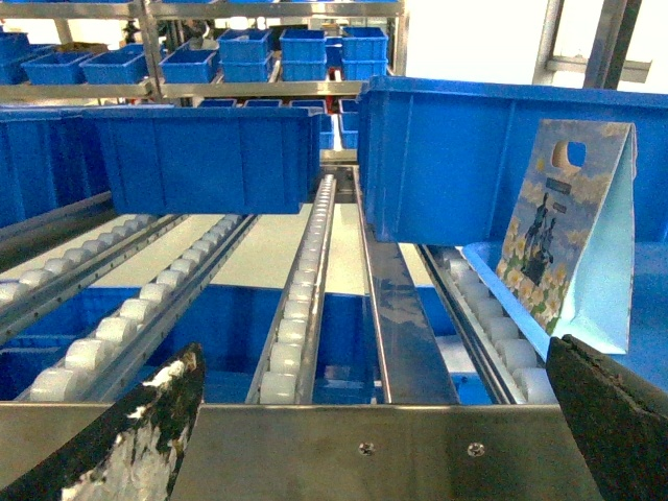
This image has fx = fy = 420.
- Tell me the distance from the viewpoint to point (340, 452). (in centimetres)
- The camera is 20.9 centimetres from point (340, 452).
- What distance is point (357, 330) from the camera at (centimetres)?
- It's roughly 92.6 centimetres from the lens.
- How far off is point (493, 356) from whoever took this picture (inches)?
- Somewhere near 12.8 inches.
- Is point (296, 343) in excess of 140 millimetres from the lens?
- yes
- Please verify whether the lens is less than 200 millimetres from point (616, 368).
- yes
